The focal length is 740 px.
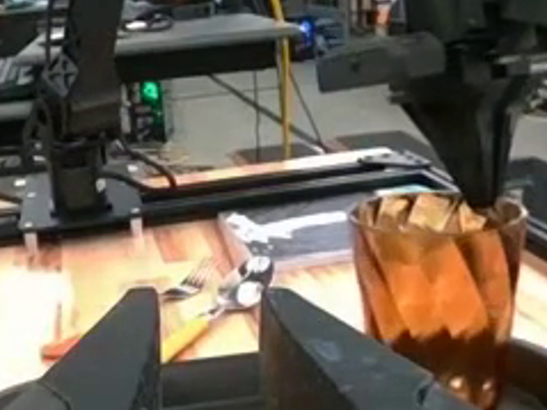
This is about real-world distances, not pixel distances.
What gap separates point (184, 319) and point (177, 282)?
6.9 centimetres

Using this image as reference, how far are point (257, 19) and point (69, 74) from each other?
637 millimetres

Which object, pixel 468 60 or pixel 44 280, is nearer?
pixel 468 60

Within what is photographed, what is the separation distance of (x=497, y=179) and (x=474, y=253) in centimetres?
6.5

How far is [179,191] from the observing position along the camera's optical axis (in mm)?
771

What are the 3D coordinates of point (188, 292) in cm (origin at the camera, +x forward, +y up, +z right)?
(59.1, -6.9, -7.0)

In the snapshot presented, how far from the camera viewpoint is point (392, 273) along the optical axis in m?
0.40

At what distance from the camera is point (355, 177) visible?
0.78m

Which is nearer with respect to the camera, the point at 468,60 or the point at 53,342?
the point at 468,60

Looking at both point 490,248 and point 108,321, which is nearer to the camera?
point 108,321

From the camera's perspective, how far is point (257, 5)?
1.32m

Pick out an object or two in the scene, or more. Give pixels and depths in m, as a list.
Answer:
- cup (442, 298): 0.390 m

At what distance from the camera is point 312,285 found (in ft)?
1.92

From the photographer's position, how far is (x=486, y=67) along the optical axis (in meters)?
0.40

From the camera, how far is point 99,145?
0.69 m

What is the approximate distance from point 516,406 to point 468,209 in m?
0.11

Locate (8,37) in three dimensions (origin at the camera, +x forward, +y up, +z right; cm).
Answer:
(270.3, 64.3, -101.9)

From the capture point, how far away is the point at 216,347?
51.5 centimetres
